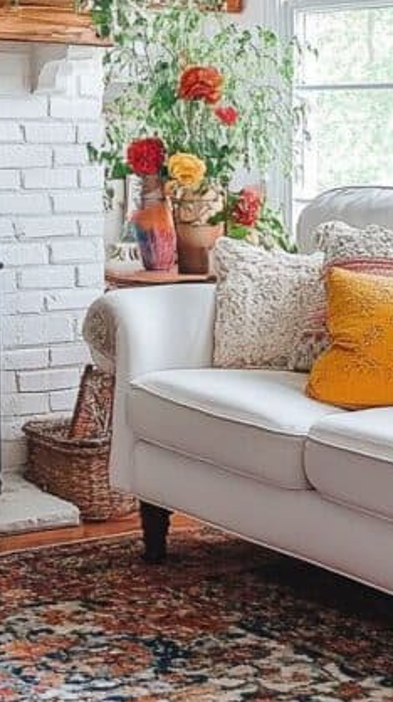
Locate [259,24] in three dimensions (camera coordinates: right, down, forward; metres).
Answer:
(0.22, -1.16, 5.37)

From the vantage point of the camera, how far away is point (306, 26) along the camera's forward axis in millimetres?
5227

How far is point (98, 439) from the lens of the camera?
4299 mm

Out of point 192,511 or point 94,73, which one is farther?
point 94,73

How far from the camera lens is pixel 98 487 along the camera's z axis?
427 cm

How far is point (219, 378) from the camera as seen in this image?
11.9ft

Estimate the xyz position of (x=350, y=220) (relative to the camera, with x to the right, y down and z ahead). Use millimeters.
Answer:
(396, -337, 3953)

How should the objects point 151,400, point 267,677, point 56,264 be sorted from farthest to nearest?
point 56,264
point 151,400
point 267,677

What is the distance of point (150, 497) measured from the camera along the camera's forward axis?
12.2 ft

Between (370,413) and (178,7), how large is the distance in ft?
7.20

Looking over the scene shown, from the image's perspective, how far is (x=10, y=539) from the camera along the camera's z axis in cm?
408

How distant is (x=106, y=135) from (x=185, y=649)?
6.85 feet

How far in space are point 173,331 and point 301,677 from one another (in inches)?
41.4

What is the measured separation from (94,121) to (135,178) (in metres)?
0.51

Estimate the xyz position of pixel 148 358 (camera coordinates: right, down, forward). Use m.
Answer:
(-0.12, 0.02, 3.76)

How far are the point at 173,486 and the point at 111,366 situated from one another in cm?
38

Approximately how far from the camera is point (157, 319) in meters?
3.78

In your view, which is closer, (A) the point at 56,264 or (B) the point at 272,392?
(B) the point at 272,392

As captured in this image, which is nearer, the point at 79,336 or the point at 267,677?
the point at 267,677

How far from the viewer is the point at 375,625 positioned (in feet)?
11.1

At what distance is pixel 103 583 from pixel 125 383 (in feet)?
1.57

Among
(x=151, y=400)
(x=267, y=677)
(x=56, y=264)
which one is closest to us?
(x=267, y=677)

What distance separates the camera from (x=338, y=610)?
3.48 m
